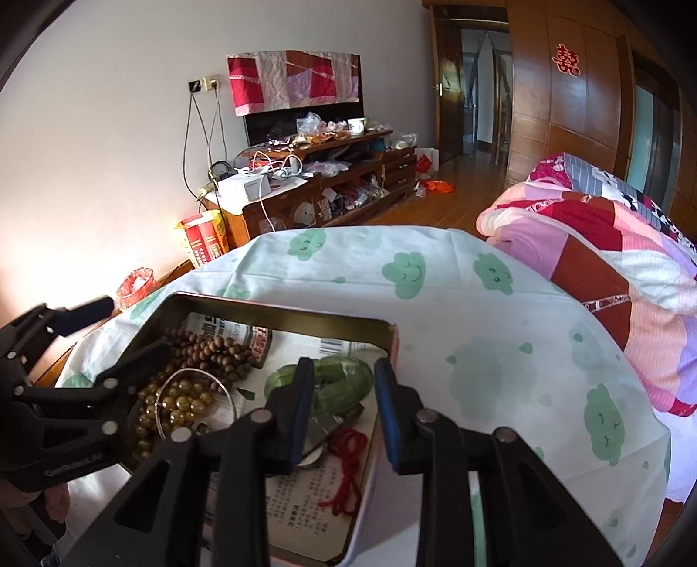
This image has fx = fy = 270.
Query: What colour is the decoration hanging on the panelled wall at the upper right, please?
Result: It is red.
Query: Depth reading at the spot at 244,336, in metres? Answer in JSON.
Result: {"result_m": 0.213}
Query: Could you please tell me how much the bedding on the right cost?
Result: I'm sorry, but the price of the bedding can't be told from the photo.
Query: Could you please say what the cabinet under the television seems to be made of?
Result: It seems to be made of wood.
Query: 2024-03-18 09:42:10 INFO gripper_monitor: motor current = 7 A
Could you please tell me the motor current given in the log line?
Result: The motor current in the log line is 7 A.
